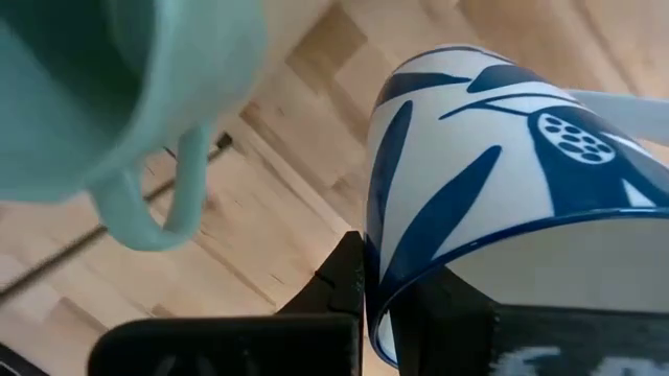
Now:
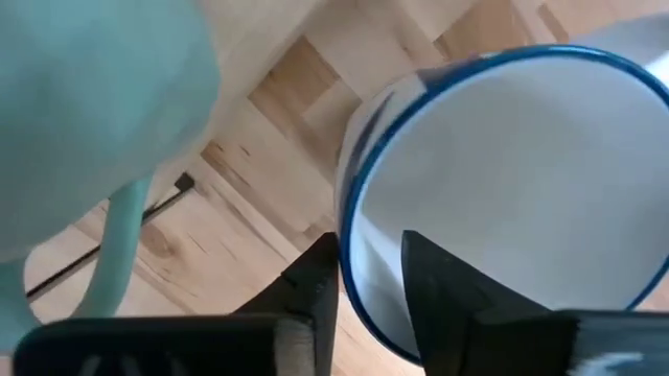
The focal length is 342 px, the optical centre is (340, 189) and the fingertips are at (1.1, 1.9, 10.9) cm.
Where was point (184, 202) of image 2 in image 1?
[223, 159]
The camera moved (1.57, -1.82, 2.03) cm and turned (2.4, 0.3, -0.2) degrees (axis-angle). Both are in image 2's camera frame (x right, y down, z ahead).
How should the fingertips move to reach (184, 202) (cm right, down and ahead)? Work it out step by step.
Same point in image 1: (223, 159)
Lens distortion: small
With the camera's turn undone = (223, 159) rotated by (-2.4, -0.3, 0.2) degrees = (221, 173)
Parallax in x = 221 - 184 = 37 px
Pixels from centre = 221 - 340 = -119 px
Depth = (focal length × move right - pixels from centre × move ahead) / parallax = (342 × 1.57 - (-119) × 2.03) / 37 = (536.94 - (-241.57)) / 37 = 778.51 / 37 = 21.0 cm
Right of the camera = (x - centre x) × depth / focal length = (184 - 340) × 21.0 / 342 = -9.6 cm
Down from the camera = (y - centre y) × depth / focal length = (202 - 189) × 21.0 / 342 = 0.8 cm
Offset = (right, down, depth) - fingertips = (-9.6, 0.8, 21.0) - (1.1, 1.9, 10.9) = (-10.7, -1.1, 10.1) cm
Between the fingers? no
